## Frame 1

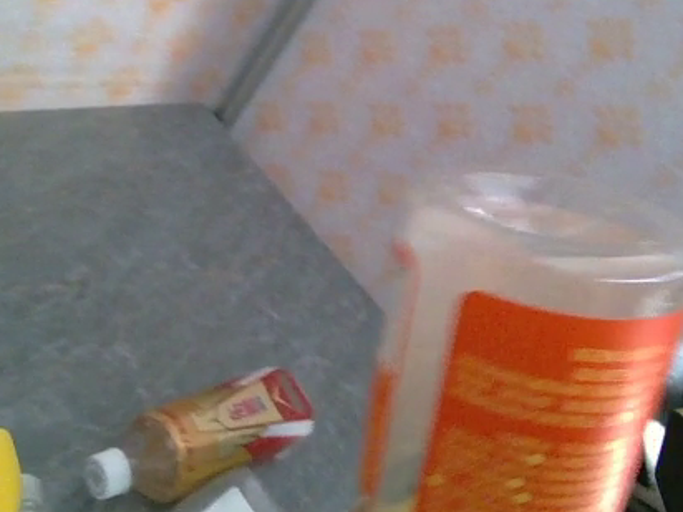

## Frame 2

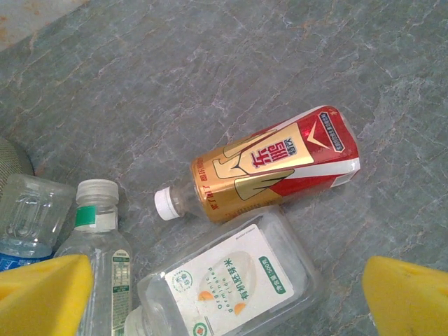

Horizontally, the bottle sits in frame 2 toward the right.
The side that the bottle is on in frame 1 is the left.
